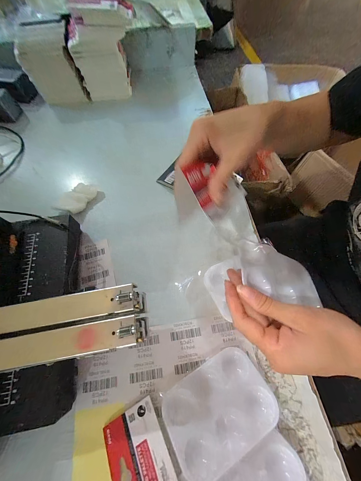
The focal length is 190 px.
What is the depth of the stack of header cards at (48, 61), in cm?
44.7
